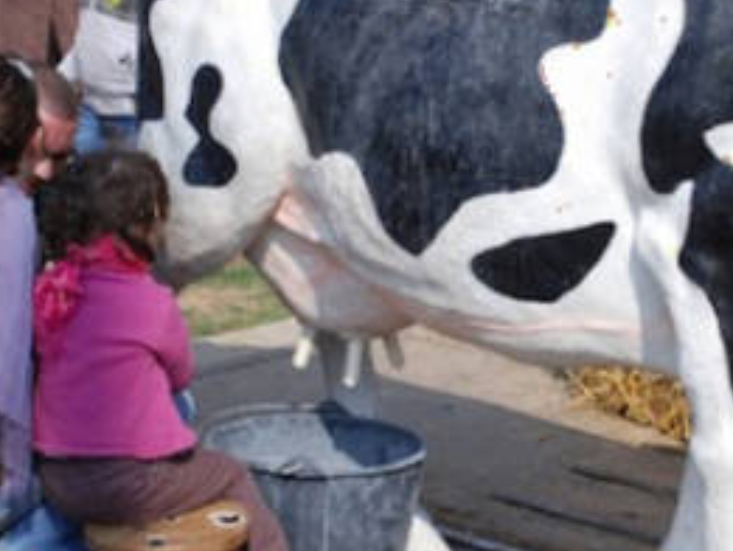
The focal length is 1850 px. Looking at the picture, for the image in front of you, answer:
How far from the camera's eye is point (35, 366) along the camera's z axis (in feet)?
13.4

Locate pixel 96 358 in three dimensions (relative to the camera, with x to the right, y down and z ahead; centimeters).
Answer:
(-56, 17, 389)

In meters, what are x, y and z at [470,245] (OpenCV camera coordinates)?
(0.22, -0.06, 3.87)

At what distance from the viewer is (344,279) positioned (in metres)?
4.36

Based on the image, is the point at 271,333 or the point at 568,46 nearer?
the point at 568,46

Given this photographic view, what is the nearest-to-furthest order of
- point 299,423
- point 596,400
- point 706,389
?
point 706,389
point 299,423
point 596,400

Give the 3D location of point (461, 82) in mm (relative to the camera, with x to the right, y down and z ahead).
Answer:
(197, -397, 3812)

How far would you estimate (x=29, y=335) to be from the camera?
4027 millimetres

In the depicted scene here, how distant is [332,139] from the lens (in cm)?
404

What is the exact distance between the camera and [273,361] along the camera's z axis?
245 inches

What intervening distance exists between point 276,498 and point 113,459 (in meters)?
0.47

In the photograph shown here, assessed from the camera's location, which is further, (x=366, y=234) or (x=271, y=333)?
(x=271, y=333)

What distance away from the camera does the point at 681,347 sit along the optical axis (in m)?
3.65

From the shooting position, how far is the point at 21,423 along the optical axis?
398 cm

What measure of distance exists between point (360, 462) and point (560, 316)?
35.9 inches

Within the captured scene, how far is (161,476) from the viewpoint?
3860 millimetres

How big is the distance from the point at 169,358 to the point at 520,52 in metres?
0.98

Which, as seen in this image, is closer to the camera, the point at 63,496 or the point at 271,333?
the point at 63,496

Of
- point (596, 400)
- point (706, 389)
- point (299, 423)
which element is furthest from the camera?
point (596, 400)

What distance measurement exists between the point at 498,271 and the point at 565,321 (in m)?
0.18

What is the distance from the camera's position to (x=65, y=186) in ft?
12.9

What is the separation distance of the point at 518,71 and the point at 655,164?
0.35m

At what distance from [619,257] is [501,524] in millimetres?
1387
